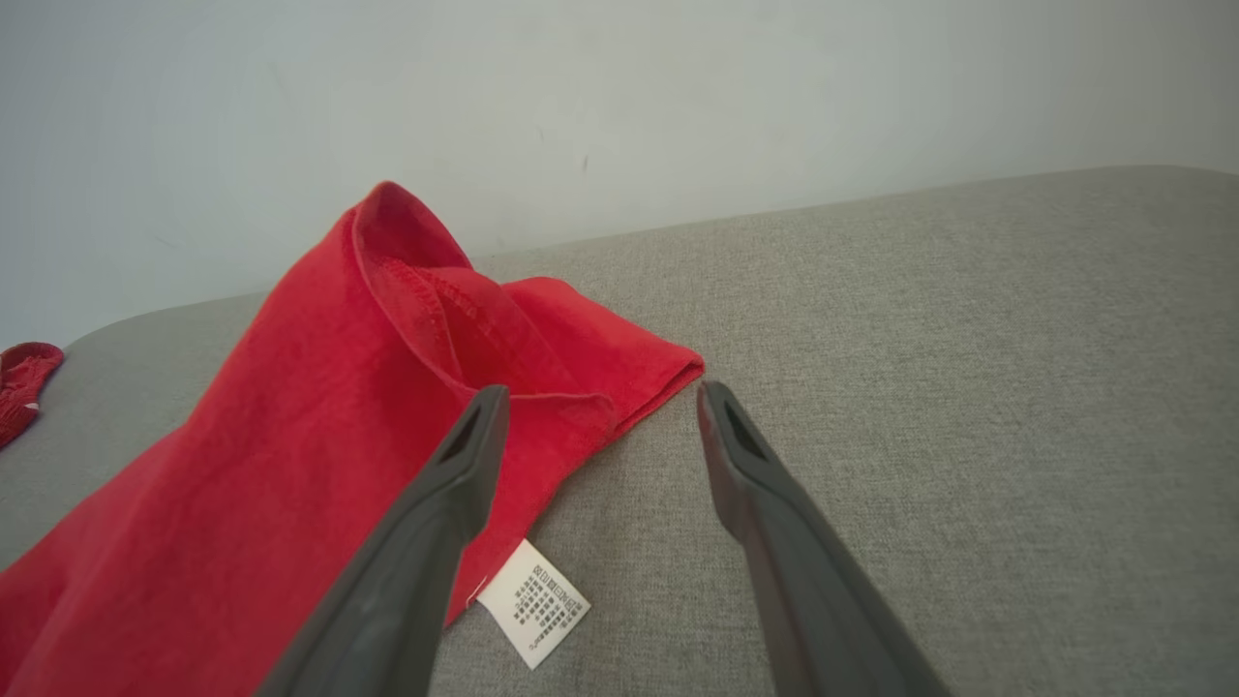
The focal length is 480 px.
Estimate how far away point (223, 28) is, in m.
0.381
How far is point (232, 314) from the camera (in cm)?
31.8
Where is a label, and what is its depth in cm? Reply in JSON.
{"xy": [533, 603], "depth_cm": 14.8}
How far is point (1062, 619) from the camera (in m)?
0.120
